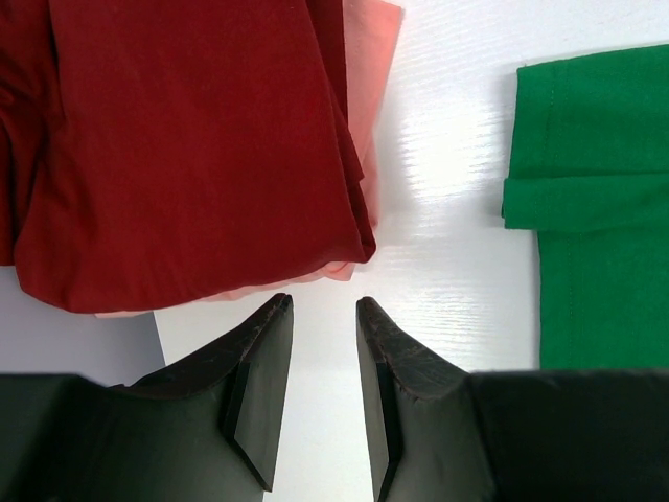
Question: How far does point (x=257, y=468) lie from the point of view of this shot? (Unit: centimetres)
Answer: It's about 9.1 cm away.

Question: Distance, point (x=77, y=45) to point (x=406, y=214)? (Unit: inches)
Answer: They're about 8.2 in apart.

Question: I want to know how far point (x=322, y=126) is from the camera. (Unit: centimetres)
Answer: Point (x=322, y=126) sits about 17.6 cm away.

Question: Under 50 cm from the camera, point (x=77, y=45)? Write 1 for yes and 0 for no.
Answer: 1

